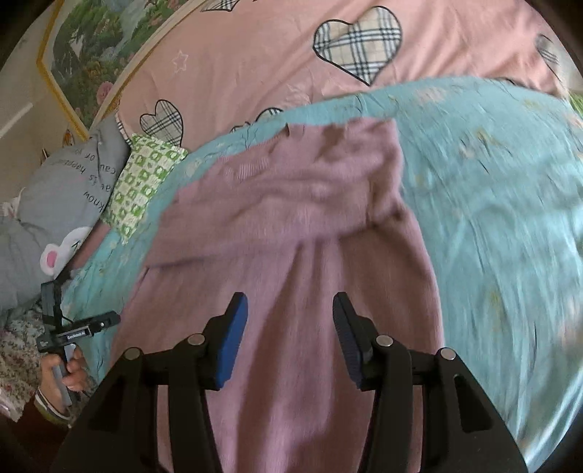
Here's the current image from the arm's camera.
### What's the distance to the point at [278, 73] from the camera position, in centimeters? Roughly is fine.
Around 38 centimeters.

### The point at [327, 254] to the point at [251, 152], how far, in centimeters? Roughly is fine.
Around 28 centimeters.

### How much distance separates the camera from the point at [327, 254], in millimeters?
Around 221 millimeters.

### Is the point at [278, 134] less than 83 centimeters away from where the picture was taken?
Yes.

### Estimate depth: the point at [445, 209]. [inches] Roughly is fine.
Around 7 inches.

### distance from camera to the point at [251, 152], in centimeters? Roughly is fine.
Around 40 centimeters.

